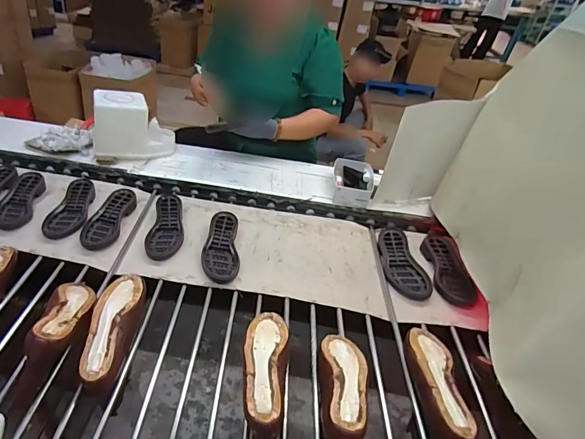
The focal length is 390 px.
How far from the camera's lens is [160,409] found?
758 millimetres

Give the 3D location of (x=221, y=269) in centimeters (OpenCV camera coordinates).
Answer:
(-16.8, 11.8, 89.4)

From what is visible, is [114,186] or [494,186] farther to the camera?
[114,186]

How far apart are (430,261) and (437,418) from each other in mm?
480

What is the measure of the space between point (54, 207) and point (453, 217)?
3.468ft

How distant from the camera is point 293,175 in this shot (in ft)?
4.253

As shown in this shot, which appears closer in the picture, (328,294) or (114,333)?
(114,333)

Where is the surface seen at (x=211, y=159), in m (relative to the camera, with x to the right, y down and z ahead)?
(-0.283, -0.202, 1.327)

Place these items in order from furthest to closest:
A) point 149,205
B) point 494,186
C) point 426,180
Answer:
point 426,180
point 149,205
point 494,186

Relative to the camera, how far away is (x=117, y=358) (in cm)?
63.2

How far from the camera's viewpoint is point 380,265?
1037 millimetres

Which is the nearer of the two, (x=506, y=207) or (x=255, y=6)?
(x=506, y=207)

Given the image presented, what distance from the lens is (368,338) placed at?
83.6cm

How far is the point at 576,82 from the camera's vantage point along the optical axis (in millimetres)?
817

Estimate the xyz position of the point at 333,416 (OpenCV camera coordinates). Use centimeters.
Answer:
(5.8, 29.5, 58.2)

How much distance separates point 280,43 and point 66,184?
32.60 inches

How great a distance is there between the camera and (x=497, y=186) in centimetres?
96.9

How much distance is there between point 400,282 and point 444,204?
296 millimetres

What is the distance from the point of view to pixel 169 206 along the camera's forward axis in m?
1.054

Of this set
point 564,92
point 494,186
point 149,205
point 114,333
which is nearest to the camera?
point 114,333

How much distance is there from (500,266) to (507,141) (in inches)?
11.72

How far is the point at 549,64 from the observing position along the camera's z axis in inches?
35.47

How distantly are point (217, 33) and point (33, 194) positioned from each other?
777mm
